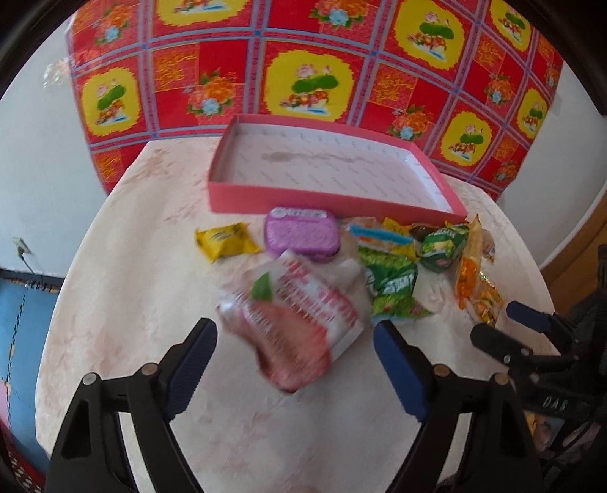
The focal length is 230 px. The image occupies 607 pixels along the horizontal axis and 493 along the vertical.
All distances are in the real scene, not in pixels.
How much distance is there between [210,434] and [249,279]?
94 millimetres

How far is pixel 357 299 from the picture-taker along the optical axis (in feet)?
0.54

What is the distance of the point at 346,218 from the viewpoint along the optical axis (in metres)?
0.21

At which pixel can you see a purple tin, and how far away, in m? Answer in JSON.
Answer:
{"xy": [302, 233], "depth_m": 0.171}

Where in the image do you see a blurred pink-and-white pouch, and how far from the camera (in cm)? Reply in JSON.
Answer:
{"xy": [300, 322], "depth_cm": 11.9}

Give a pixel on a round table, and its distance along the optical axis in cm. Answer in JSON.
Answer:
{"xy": [125, 288], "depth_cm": 13.7}

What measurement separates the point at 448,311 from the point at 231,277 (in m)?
0.18

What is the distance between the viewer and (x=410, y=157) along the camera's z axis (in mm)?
313

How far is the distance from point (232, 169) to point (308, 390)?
22.0 cm

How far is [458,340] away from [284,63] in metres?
0.35

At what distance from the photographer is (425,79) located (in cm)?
21.4

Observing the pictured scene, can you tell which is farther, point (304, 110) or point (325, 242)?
point (304, 110)

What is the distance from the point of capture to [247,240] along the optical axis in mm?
166

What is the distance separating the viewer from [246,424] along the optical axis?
0.10 metres

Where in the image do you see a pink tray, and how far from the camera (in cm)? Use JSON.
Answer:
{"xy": [334, 197], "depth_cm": 18.5}

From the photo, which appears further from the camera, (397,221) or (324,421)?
(397,221)

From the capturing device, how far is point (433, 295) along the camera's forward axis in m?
0.18

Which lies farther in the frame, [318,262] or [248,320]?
[318,262]

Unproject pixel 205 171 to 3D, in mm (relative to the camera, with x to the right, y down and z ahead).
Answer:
(-97, -94, 229)

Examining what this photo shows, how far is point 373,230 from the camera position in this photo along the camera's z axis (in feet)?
0.51

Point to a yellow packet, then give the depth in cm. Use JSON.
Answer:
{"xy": [226, 241], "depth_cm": 15.6}

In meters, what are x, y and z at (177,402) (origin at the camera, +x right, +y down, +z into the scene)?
(-0.041, 0.050, 0.062)
